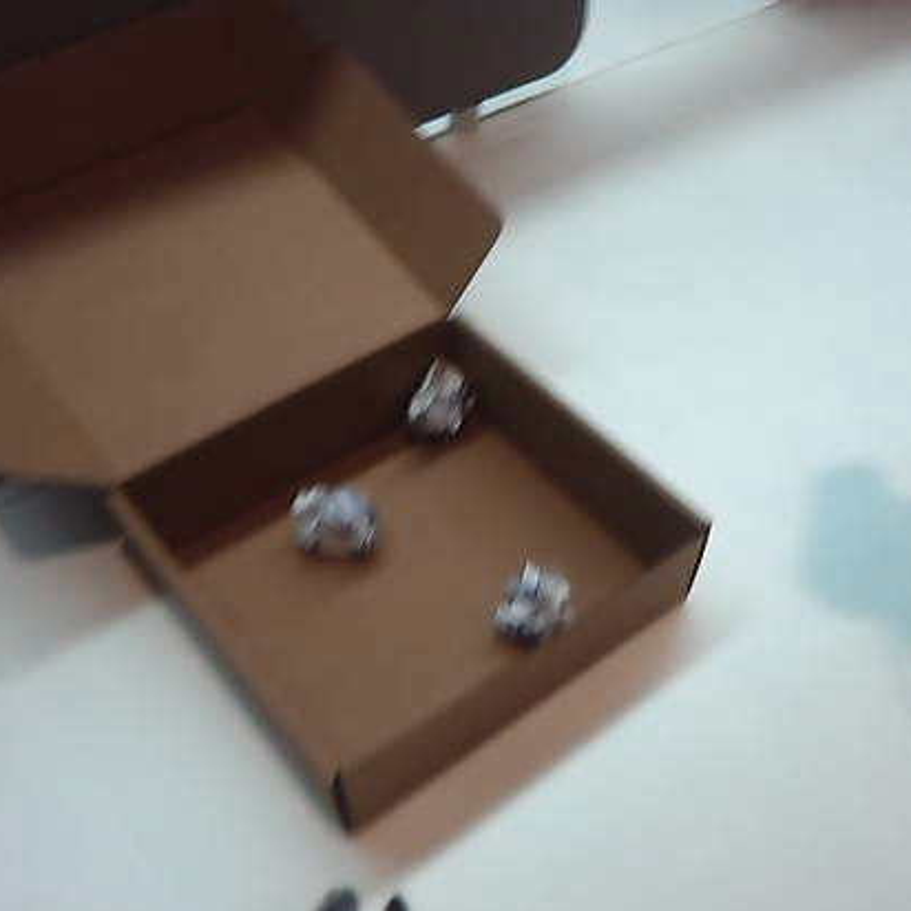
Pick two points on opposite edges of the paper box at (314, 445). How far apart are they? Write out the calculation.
True size ≈ 41.2 cm
Edge pixels: (37, 60), (511, 719)
Apparent size = √((511 − 37)² + (719 − 60)²) = 812 px
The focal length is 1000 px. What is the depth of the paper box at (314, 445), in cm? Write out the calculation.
Depth = focal length × true size / apparent size = 1000 × 41.2 / 812 = 50.7 cm
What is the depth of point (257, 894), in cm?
41.7
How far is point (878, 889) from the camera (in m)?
0.415
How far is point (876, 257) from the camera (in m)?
0.655
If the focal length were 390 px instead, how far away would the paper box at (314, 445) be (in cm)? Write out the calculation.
Depth = focal length × true size / apparent size = 390 × 41.2 / 812 = 19.8 cm
